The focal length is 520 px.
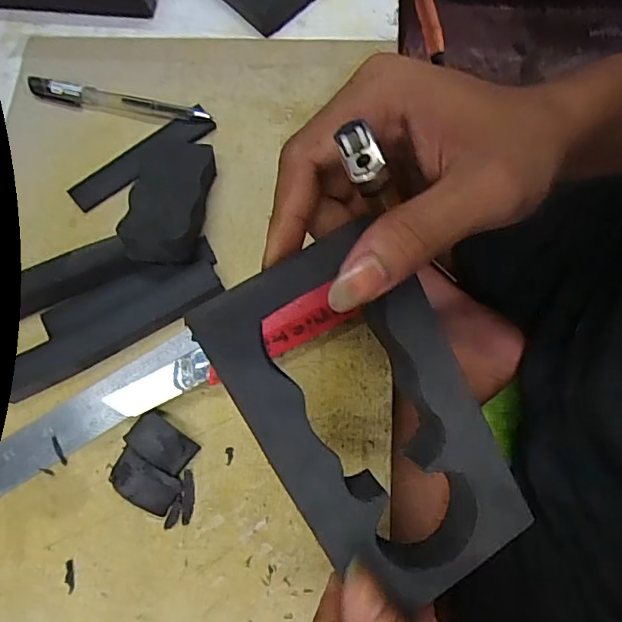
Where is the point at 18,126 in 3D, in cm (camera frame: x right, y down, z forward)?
(-21.4, -13.5, 38.1)

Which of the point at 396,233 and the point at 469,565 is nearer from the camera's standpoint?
the point at 396,233

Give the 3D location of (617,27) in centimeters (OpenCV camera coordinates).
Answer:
(75.5, -69.6, 128.1)

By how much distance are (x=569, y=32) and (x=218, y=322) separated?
1489 mm

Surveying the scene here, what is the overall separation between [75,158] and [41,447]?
0.659 ft

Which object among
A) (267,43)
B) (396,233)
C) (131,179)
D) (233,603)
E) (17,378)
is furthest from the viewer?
(267,43)

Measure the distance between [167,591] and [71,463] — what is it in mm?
92

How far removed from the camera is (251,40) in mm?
397

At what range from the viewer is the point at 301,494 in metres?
0.191

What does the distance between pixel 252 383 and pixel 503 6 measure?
1.378 m

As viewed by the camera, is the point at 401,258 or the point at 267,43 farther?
the point at 267,43

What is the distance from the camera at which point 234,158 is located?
0.364m

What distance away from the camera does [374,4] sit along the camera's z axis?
0.403m

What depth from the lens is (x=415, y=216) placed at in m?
0.170

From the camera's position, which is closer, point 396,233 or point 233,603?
point 396,233

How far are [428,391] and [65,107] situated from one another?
1.115 ft

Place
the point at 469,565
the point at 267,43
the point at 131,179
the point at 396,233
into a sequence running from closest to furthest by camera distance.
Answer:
the point at 396,233, the point at 469,565, the point at 131,179, the point at 267,43

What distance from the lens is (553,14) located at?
1.247 metres

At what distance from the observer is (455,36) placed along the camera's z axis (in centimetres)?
130.1

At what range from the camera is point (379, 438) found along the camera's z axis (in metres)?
0.299

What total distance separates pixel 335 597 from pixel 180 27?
0.412 metres

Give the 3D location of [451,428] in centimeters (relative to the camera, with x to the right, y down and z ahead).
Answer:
(5.4, 4.5, 20.1)

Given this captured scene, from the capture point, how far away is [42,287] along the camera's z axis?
0.324 m
